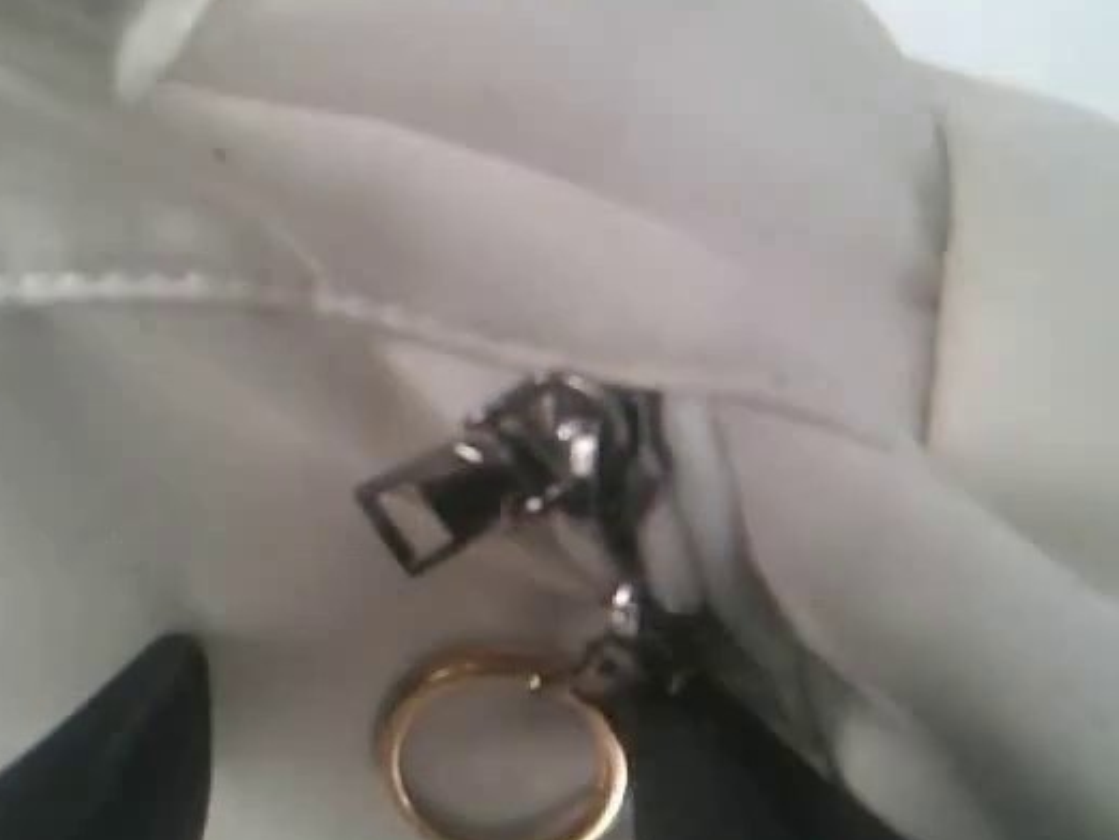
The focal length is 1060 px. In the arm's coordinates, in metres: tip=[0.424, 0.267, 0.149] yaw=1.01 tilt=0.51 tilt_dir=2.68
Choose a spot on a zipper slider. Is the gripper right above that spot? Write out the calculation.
Zipper slider: pixel (518, 482)
Spot straight below the gripper: (424, 731)
Error right in the image ≈ 0.009 m
Error up in the image ≈ 0.025 m
Image right, in the arm's axes = (cos(yaw), sin(yaw)) = (cos(1.01), sin(1.01)) = (0.532, 0.847)
Image up, in the arm's axes = (-sin(yaw), cos(yaw)) = (-0.847, 0.532)
Move = error right × image right + error up × image up = 0.009 × (0.532, 0.847) + 0.025 × (-0.847, 0.532) = (-0.016, 0.021) m
Target = tip + move = (0.424, 0.267) + (-0.016, 0.021) = (0.408, 0.288) m
Distance to move = √((-0.016)² + 0.021²) = 0.026 m
Lined up (within 0.02 m)? 0.026 ≥ 0.02, so no
